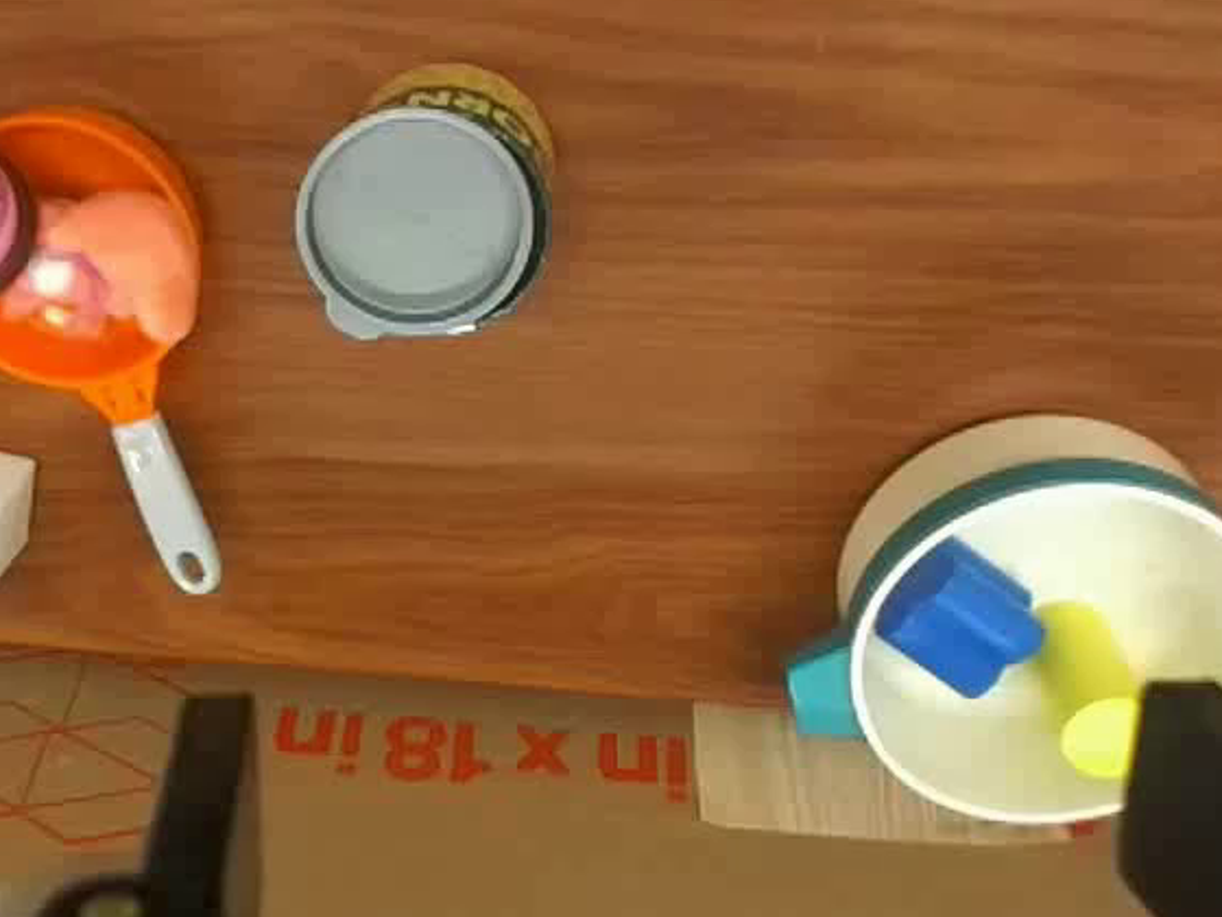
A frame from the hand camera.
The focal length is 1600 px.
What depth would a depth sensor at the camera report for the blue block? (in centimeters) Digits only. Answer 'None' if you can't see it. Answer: 50.5
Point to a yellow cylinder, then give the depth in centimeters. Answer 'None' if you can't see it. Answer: (1087,680), 52.4 cm
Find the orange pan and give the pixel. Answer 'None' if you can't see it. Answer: (86,149)
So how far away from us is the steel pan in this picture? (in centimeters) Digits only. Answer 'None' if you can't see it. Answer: None
